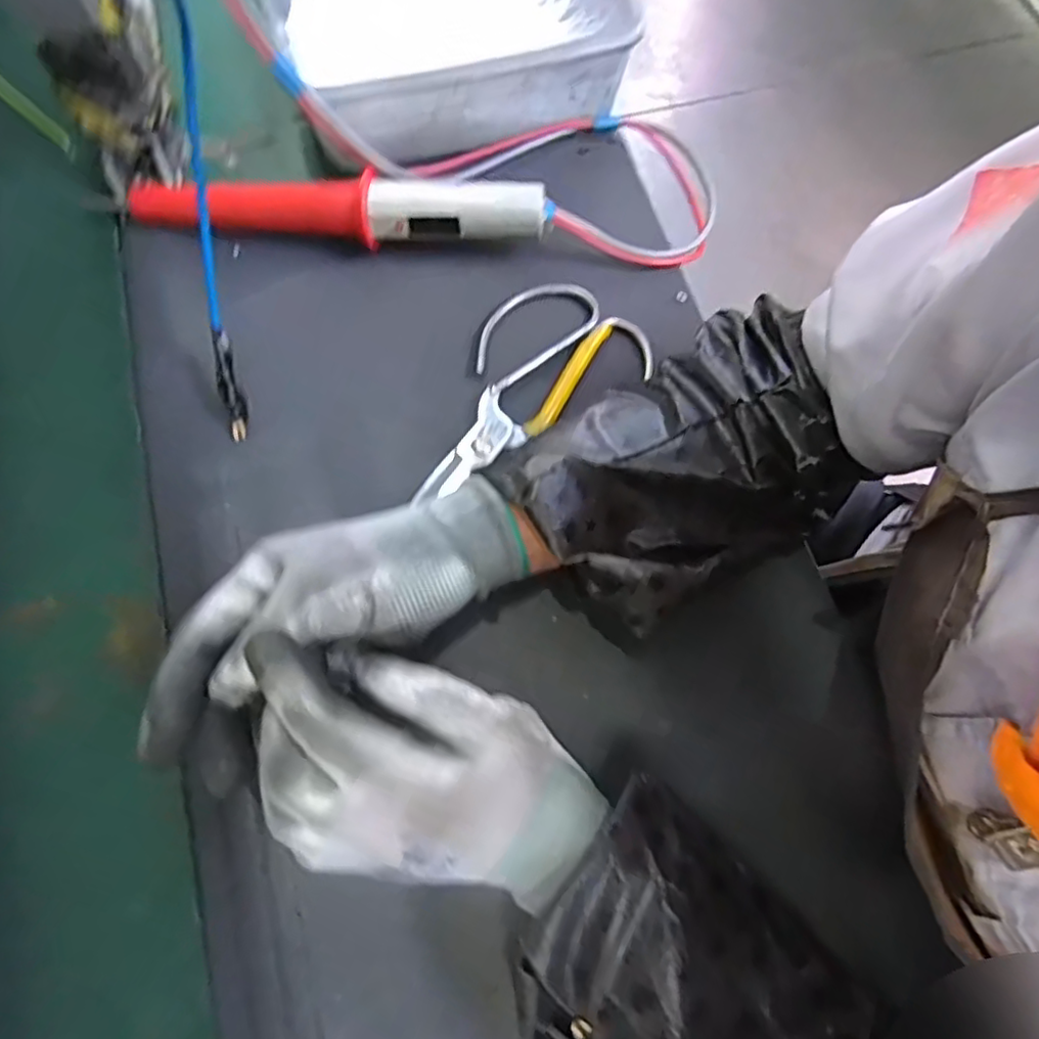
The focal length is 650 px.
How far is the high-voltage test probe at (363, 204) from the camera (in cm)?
39.9
